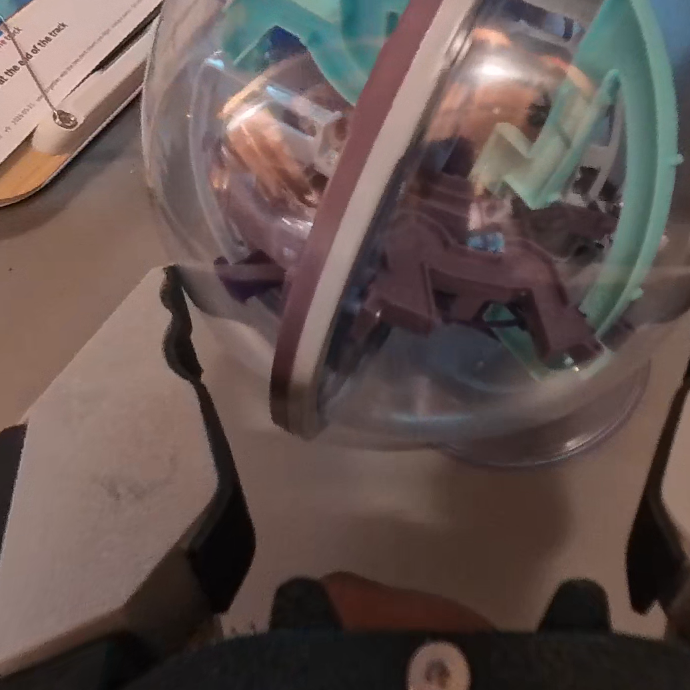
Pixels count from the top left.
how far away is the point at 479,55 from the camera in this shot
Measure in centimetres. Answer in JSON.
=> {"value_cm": 7.9}
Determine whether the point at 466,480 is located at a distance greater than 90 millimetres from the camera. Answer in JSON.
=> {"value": true}
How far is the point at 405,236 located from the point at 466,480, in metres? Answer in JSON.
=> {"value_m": 0.134}
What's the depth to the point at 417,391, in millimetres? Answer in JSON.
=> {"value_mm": 102}
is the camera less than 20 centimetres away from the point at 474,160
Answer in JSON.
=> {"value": true}
